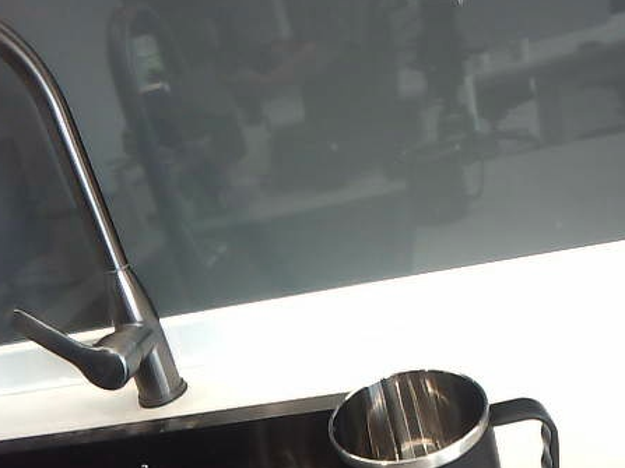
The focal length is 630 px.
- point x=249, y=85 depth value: 0.624 meters
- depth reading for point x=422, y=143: 0.611 meters
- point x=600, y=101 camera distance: 0.568 meters
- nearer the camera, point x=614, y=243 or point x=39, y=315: point x=614, y=243
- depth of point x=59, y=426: 0.653 meters
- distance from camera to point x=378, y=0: 0.578 meters
